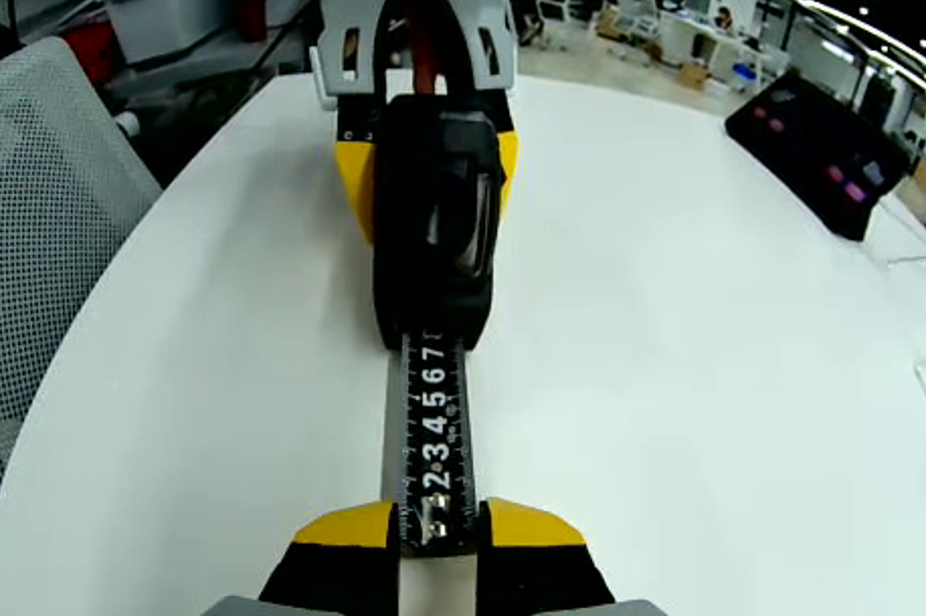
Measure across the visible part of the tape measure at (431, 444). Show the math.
Real size: about 2.0 cm
Endpoints: (403, 444), (470, 444)
Size in the image = 470 - 403 = 67 px
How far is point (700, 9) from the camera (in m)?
3.535
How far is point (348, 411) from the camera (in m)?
0.159
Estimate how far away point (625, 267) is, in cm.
22.9
